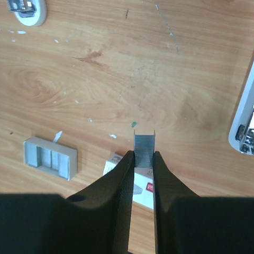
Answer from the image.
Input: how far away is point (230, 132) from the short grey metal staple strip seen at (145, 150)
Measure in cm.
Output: Around 6.8cm.
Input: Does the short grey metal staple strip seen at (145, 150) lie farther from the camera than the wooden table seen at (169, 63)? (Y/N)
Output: N
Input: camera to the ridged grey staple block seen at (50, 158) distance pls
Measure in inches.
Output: It's about 9.6in away.
